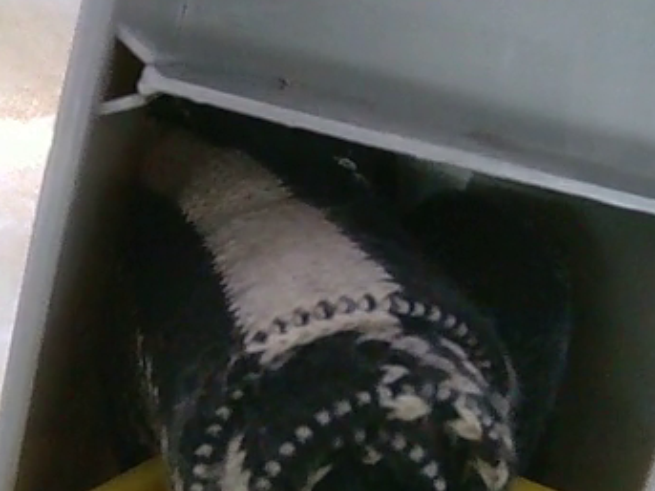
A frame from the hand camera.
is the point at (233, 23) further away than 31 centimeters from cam No.
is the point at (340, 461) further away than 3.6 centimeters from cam Yes.
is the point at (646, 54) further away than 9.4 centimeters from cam Yes.
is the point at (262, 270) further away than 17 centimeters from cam No.
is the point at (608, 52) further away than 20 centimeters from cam No.
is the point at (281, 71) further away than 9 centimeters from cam Yes.
